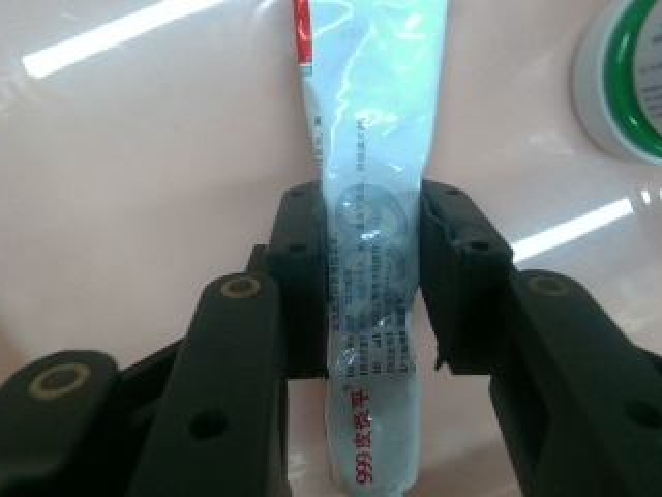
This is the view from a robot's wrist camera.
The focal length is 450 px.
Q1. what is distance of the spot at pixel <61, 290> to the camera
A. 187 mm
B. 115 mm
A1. B

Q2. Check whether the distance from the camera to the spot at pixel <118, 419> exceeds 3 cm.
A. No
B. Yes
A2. B

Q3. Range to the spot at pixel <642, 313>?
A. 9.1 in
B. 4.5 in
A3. B

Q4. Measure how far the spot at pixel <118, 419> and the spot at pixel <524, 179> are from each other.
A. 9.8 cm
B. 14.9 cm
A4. A

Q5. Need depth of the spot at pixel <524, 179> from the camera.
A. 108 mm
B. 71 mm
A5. A

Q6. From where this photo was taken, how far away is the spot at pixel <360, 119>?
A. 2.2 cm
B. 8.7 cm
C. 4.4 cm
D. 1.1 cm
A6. B

